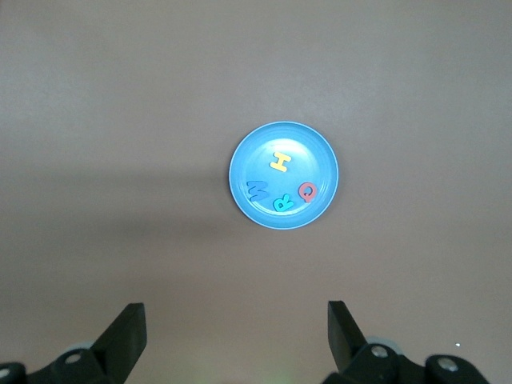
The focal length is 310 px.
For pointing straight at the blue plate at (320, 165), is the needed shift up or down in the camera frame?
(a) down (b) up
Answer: (b)
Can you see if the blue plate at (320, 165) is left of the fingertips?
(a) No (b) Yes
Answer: (a)
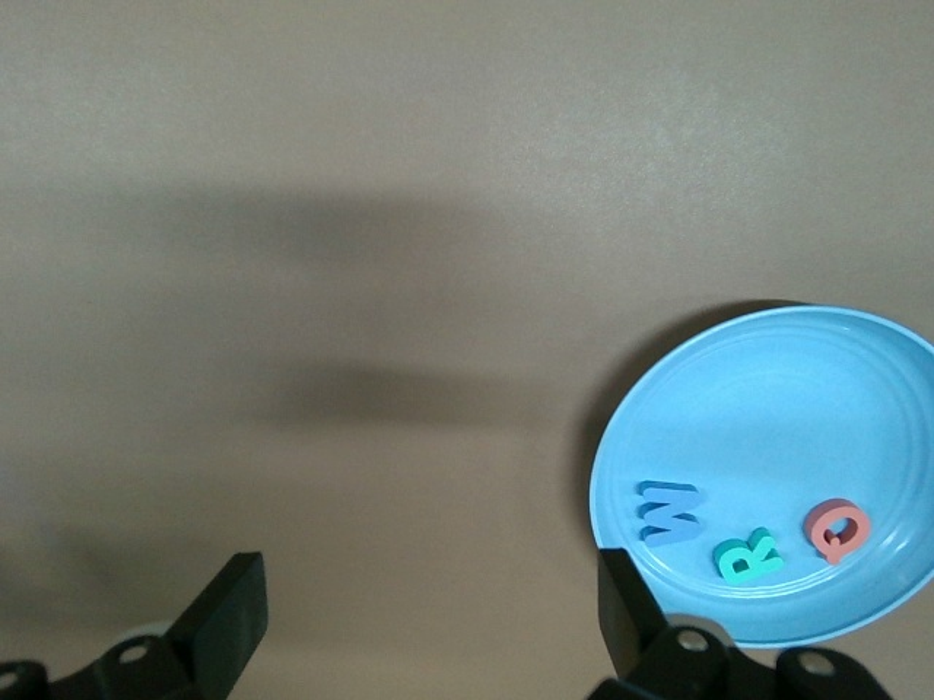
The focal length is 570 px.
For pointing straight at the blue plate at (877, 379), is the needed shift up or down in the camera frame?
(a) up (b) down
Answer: (a)
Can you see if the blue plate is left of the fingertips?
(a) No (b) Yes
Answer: (a)
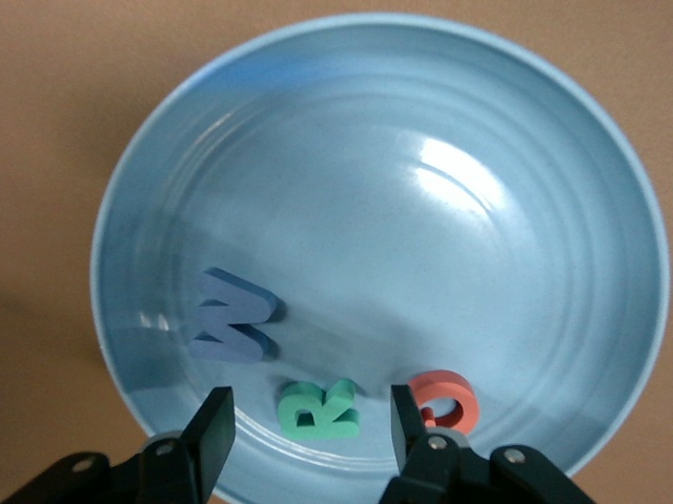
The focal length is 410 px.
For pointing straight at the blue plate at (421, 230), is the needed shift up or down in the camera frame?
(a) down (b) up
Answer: (b)
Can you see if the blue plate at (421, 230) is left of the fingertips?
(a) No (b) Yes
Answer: (a)
